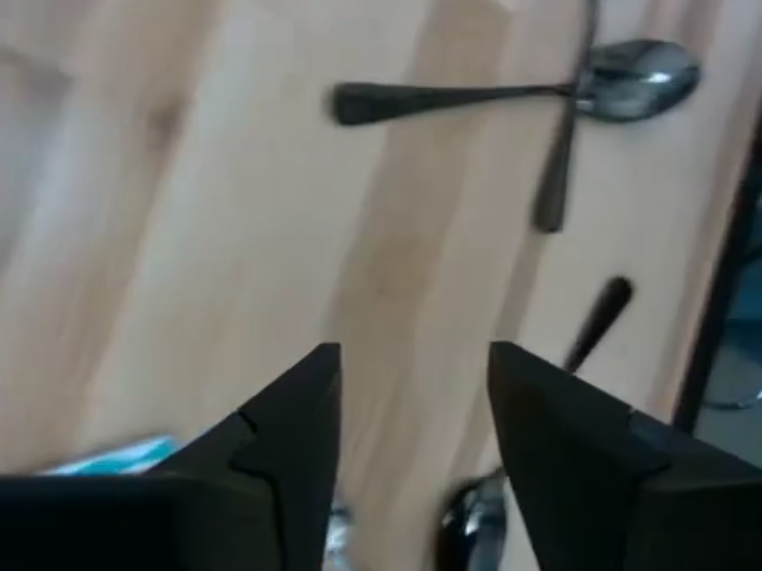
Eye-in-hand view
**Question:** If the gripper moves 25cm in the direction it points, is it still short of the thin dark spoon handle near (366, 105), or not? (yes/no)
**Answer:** no

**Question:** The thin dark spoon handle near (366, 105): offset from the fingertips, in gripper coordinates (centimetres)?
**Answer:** left by 1.0cm, up by 4.2cm, forward by 16.9cm

